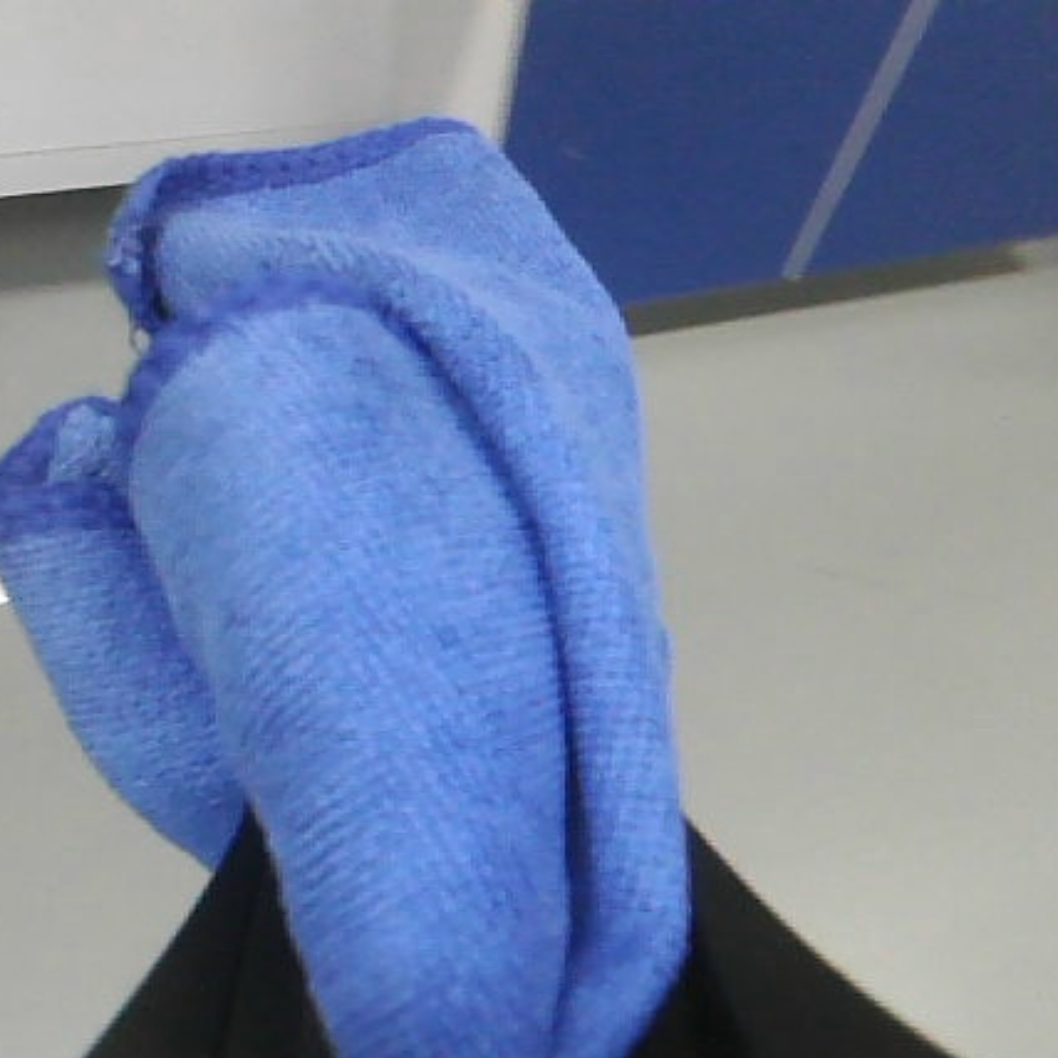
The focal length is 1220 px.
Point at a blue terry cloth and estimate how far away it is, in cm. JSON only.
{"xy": [387, 667], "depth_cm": 9.9}
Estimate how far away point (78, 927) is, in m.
1.02
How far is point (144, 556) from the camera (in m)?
0.12
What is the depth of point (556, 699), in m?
0.10
